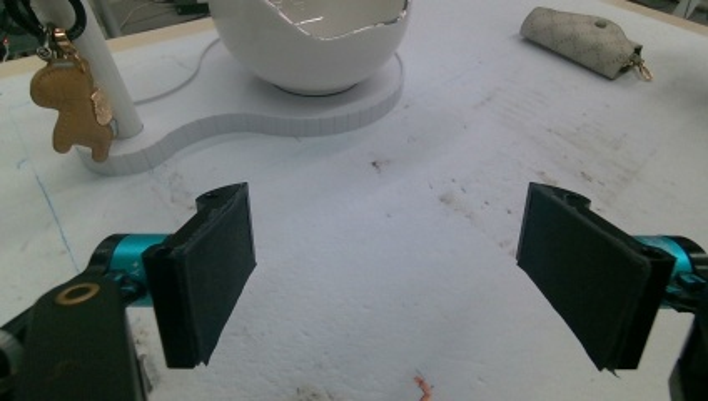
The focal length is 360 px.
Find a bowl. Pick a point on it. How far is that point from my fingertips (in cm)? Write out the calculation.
Where the fingertips would meet: at (387, 221), depth ≈ 11.2 cm
Bowl: at (313, 45), depth ≈ 21.1 cm
Forward = object depth - fingertip depth = 21.1 - 11.2 = 9.9 cm
Right of the fingertips ≈ -3.4 cm
Down from the fingertips ≈ -9.7 cm
Straight-line distance = √(forward² + right² + down²) = √(9.9² + (-3.4)² + (-9.7)²) = 14.3 cm
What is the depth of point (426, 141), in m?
0.26
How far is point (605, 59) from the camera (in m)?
0.34
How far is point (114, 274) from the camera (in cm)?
7.3
